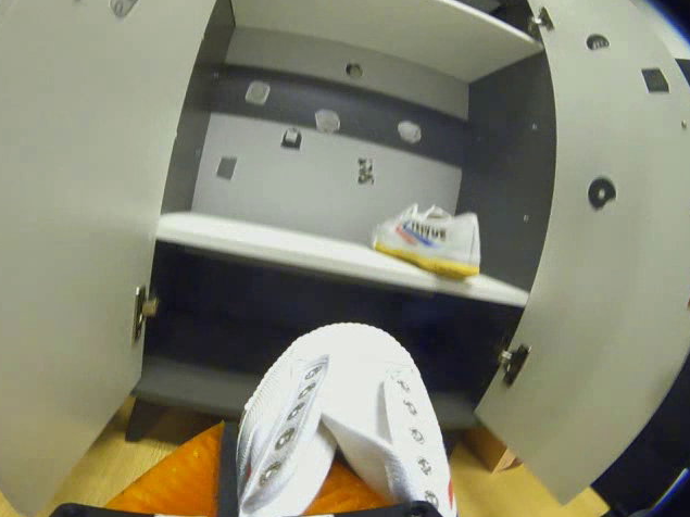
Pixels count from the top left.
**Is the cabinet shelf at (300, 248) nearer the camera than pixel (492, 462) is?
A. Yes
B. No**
A.

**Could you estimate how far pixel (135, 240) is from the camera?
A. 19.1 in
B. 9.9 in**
B.

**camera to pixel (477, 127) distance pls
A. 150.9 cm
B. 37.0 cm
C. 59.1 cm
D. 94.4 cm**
C.

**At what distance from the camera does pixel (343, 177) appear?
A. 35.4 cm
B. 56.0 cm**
B.

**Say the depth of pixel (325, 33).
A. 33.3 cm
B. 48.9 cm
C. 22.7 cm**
B.

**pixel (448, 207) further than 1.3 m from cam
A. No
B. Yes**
A.

